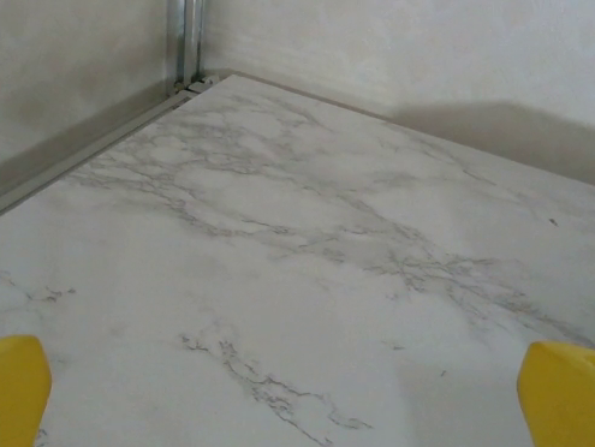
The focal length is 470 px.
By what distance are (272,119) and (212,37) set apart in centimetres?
15.1

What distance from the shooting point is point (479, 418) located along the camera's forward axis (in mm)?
225

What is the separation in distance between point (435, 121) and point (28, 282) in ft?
1.27

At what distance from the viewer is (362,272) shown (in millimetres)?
292

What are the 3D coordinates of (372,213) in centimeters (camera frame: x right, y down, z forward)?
(5.4, -0.7, 34.4)

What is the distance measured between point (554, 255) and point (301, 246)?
186 mm

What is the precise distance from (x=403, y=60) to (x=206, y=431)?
0.38m

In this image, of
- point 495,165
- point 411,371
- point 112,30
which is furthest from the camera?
point 495,165

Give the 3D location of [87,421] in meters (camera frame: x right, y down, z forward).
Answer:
(-0.087, 0.081, 0.190)

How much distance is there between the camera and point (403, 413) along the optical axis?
220mm

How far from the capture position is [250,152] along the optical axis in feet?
1.26

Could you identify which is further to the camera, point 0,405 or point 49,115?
point 49,115

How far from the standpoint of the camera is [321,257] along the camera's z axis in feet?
0.97

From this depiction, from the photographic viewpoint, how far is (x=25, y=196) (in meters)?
0.30

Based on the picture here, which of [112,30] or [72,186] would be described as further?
[112,30]

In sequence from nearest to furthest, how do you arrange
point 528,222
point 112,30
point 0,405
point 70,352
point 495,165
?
1. point 0,405
2. point 70,352
3. point 528,222
4. point 112,30
5. point 495,165

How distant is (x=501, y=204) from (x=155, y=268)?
27.6 centimetres

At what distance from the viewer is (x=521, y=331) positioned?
0.28 meters

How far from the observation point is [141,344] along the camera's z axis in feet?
0.73

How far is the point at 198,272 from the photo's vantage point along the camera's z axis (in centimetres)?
26.8

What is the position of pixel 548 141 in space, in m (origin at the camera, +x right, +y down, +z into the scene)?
(0.235, -0.077, 0.447)

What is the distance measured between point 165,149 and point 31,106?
0.356 feet

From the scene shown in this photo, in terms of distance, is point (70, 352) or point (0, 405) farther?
point (70, 352)
